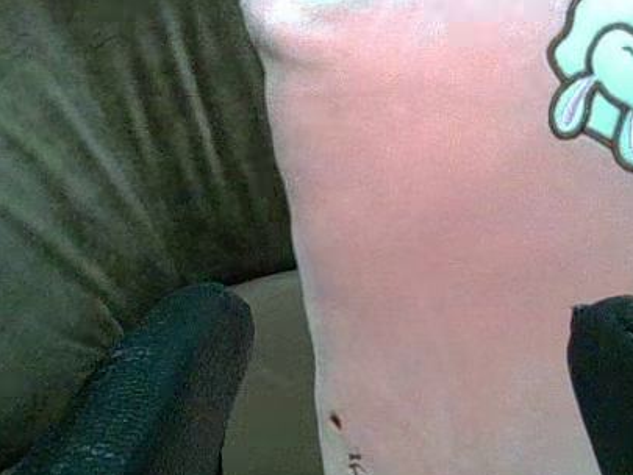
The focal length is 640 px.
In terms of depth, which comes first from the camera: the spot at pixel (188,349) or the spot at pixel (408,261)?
Of the spot at pixel (188,349) and the spot at pixel (408,261), the shallower in depth is the spot at pixel (188,349).
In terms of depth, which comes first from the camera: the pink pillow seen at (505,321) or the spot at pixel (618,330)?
Of the pink pillow seen at (505,321) and the spot at pixel (618,330), the shallower in depth is the spot at pixel (618,330).
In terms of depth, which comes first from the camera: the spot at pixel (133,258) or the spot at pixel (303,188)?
Of the spot at pixel (133,258) and the spot at pixel (303,188), the shallower in depth is the spot at pixel (303,188).
